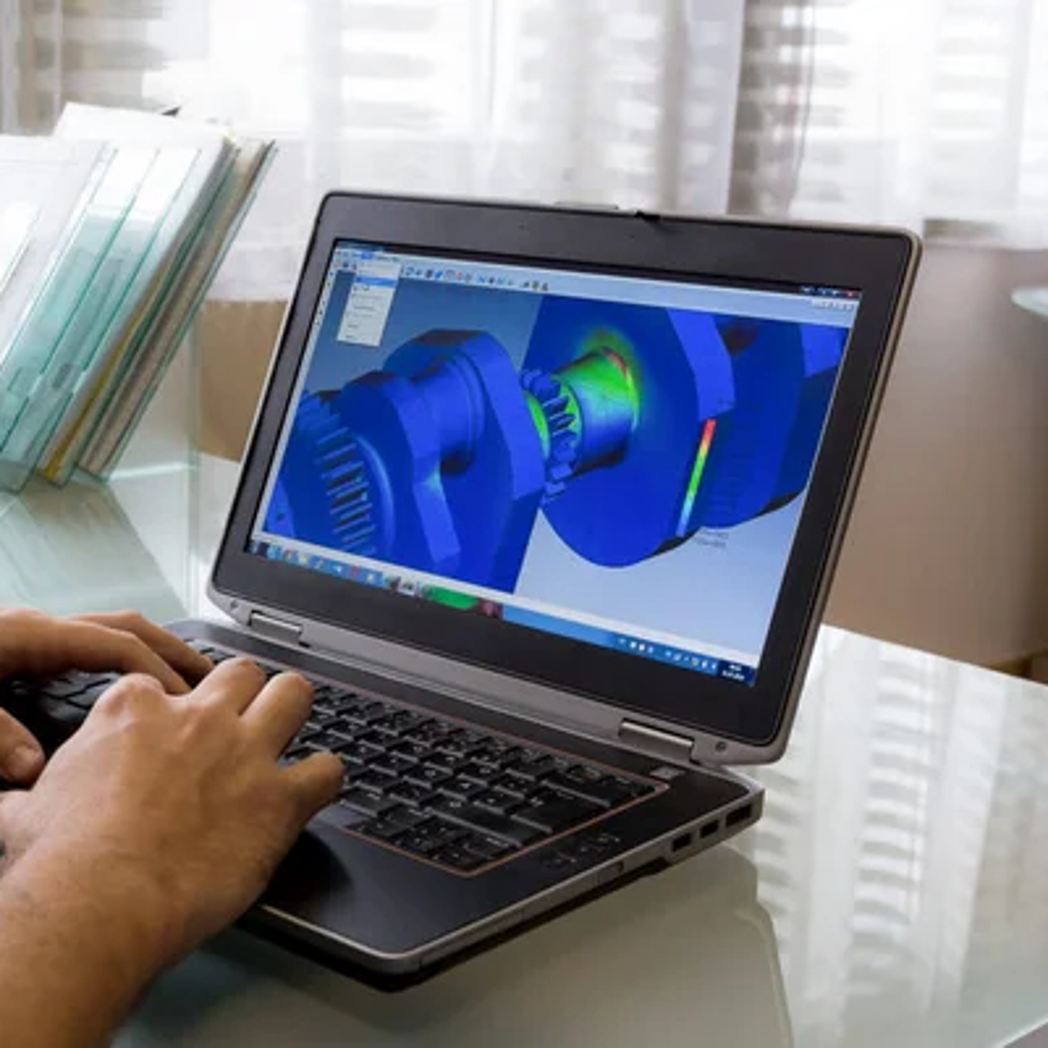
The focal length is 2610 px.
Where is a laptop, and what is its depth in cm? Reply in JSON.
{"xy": [530, 554], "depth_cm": 120.4}
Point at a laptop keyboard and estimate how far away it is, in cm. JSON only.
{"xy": [425, 774], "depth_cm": 109.1}
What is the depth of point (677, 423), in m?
1.171
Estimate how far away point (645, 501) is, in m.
1.173
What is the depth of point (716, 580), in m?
1.142
